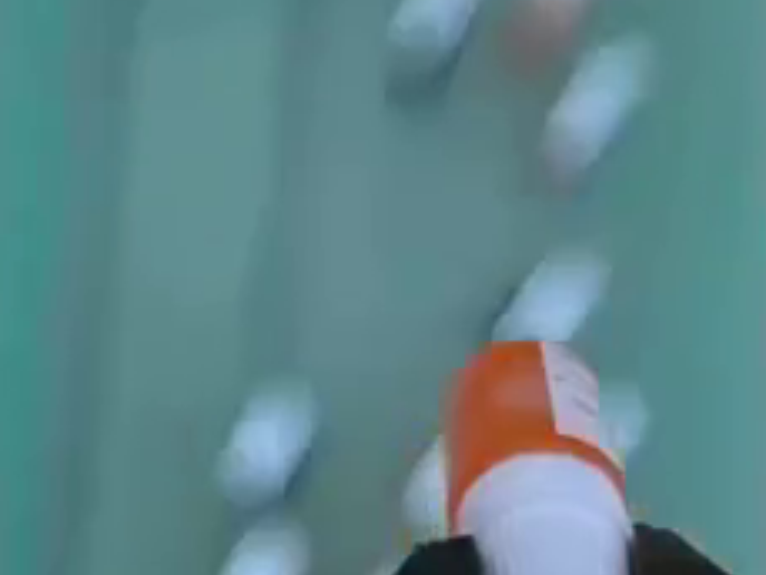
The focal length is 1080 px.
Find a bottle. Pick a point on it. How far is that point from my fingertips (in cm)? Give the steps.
Where the fingertips would meet: at (548, 570), depth ≈ 10.9 cm
Bottle: at (530, 463), depth ≈ 8.8 cm
Ahead = object depth - fingertip depth = 8.8 - 10.9 = -2.1 cm
Right of the fingertips ≈ -0.4 cm
Down from the fingertips ≈ -1.2 cm
Straight-line distance = √(ahead² + right² + down²) = √((-2.1)² + (-0.4)² + (-1.2)²) = 2.5 cm
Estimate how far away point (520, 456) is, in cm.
8.8
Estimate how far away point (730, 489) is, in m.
0.291
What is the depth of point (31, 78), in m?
0.280
